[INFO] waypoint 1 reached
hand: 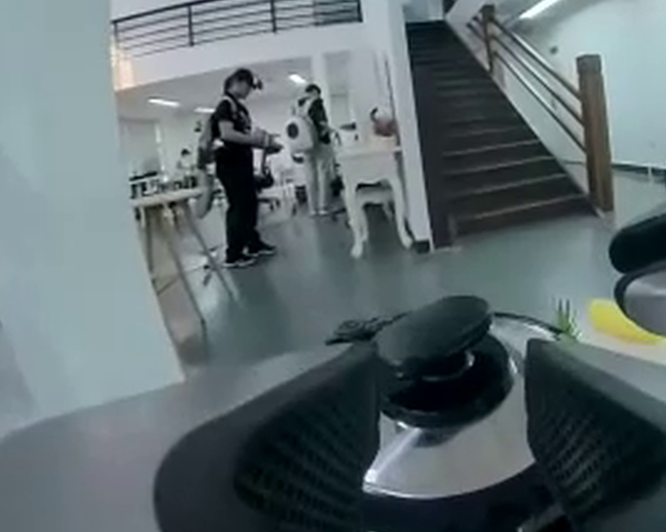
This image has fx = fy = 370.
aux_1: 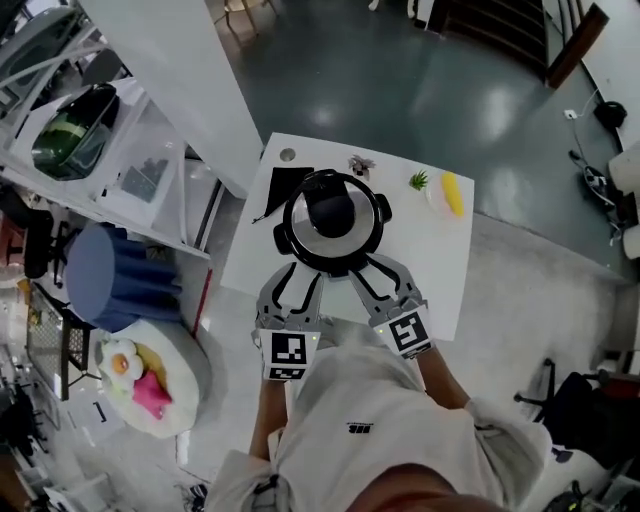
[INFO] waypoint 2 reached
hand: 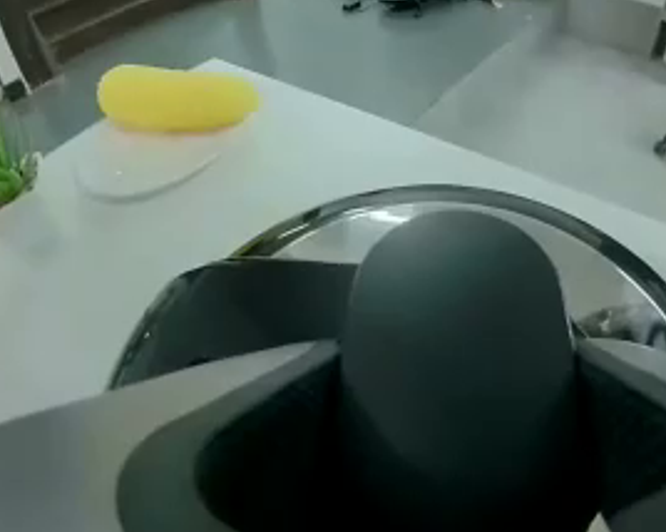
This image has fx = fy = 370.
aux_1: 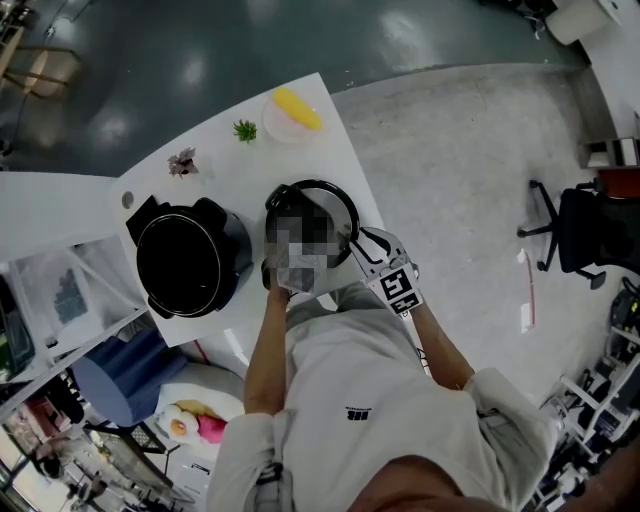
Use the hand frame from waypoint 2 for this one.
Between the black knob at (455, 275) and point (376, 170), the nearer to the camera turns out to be the black knob at (455, 275).
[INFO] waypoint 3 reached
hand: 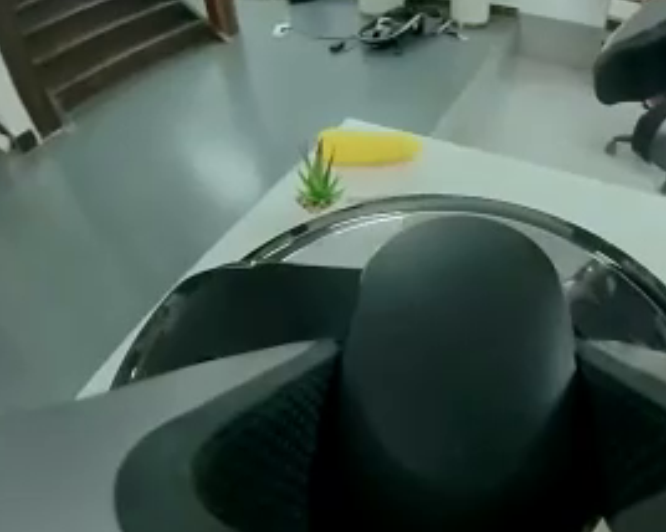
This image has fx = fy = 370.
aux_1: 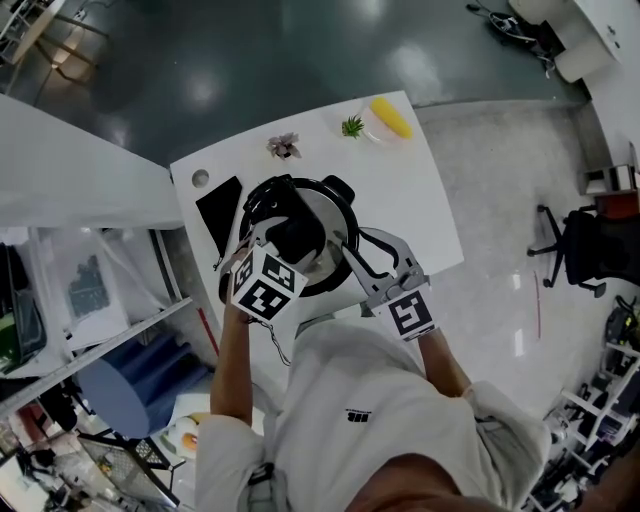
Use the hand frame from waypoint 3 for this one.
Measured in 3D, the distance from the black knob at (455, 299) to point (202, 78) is 7.6ft.
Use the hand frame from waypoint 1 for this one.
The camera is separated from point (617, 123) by 10.9ft.
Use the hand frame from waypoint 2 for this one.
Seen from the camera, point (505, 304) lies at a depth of 0.3ft.
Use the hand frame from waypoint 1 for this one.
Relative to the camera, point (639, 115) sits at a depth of 9.5ft.
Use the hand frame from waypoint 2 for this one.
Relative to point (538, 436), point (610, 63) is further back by 4.8ft.
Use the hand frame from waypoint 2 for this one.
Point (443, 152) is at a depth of 0.9ft.
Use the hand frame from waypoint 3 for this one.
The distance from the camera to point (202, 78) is 6.6ft.
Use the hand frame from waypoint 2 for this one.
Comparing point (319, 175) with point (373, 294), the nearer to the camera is point (373, 294).
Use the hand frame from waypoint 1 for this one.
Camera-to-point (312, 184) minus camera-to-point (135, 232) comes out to 11.6ft.
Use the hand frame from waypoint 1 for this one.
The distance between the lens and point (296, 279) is 9.1ft.
